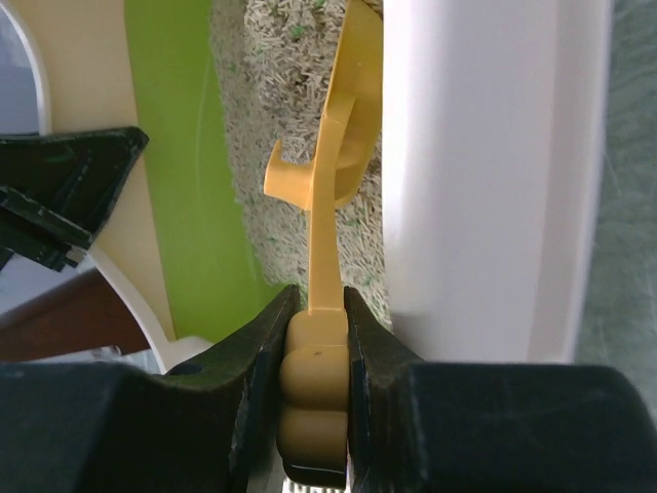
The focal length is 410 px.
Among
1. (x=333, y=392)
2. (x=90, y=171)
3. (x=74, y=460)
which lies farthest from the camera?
(x=90, y=171)

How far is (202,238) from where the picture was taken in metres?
0.33

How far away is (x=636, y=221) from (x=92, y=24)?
12.57 inches

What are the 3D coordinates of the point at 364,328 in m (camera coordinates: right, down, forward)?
(0.008, 0.022, 0.108)

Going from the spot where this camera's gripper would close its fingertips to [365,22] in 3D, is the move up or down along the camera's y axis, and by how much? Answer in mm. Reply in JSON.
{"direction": "up", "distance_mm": 118}

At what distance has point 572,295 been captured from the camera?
0.13 m

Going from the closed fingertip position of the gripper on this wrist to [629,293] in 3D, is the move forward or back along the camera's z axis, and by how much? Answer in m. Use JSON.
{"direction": "forward", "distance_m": 0.043}

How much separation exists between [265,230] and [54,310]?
0.26 metres

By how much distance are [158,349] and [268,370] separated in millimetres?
233

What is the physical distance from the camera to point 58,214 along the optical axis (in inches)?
8.92

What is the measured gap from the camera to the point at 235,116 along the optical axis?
308mm

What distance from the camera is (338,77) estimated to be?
0.17m

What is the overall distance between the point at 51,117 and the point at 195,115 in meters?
0.10

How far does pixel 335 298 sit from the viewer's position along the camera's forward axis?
0.12 metres

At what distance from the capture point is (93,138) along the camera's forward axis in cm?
23.8

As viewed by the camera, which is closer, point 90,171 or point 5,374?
point 5,374

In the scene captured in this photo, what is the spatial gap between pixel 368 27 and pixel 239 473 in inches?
7.03

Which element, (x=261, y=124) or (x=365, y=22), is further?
(x=261, y=124)

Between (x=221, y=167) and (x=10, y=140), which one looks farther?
(x=221, y=167)

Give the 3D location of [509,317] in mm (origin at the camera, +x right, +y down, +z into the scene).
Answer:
(52, 22, 120)

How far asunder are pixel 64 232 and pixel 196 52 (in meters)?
0.16

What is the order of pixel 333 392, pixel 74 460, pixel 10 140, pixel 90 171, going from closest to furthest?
pixel 74 460, pixel 333 392, pixel 10 140, pixel 90 171

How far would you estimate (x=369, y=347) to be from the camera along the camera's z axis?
94mm

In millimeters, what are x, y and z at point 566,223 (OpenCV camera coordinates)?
(68, -6, 118)

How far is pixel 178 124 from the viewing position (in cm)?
30.0

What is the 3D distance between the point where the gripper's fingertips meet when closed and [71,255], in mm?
159

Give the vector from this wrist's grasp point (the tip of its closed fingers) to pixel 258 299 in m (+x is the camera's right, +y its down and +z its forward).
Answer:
(-0.066, 0.031, 0.217)
